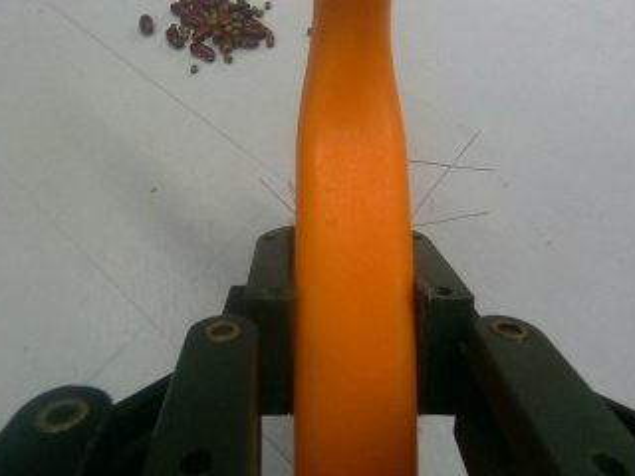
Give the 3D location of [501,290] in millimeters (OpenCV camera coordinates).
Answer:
(83, 24, 198)

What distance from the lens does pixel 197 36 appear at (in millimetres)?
254

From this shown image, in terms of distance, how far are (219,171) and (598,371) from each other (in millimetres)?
195

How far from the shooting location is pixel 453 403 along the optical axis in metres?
0.080

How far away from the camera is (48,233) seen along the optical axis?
20.5cm

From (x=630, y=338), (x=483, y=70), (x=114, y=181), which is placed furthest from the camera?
(x=483, y=70)

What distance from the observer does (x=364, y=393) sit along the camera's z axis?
0.075 metres

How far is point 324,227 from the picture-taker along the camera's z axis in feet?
0.275

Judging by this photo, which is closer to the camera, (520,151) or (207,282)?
(207,282)

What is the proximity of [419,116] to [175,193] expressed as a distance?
0.136m

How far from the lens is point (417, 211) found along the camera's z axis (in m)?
0.213

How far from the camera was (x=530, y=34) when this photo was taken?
10.29 inches

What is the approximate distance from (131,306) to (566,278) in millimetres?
198

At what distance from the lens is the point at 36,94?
23.9 centimetres

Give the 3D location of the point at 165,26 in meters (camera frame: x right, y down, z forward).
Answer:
(-0.094, -0.131, 0.261)

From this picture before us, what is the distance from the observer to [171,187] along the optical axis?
0.216 metres

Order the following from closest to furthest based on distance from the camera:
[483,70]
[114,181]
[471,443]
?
1. [471,443]
2. [114,181]
3. [483,70]

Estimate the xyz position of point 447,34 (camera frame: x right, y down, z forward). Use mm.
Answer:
(78, -122, 261)

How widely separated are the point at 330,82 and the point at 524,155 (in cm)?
17.1

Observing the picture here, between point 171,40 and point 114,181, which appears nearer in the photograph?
point 114,181

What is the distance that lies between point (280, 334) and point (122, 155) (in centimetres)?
18.5

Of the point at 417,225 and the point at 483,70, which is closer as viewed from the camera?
the point at 417,225

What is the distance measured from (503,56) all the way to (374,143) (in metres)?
0.210
